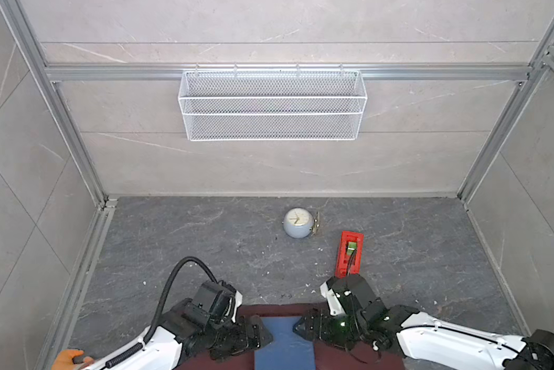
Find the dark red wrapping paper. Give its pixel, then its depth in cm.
(307, 311), 79.9 cm
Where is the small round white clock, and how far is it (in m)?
(298, 222), 1.110 m
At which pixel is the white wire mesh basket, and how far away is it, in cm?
(208, 111), 95.2 cm
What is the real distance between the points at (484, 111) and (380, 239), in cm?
44.1
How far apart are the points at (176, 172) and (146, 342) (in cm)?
72.4
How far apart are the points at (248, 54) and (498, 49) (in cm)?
59.5
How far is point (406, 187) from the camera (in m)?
1.25
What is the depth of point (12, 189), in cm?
84.2
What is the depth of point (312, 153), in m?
1.15
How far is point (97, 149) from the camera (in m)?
1.12
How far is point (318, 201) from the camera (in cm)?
121.3
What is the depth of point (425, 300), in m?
0.99
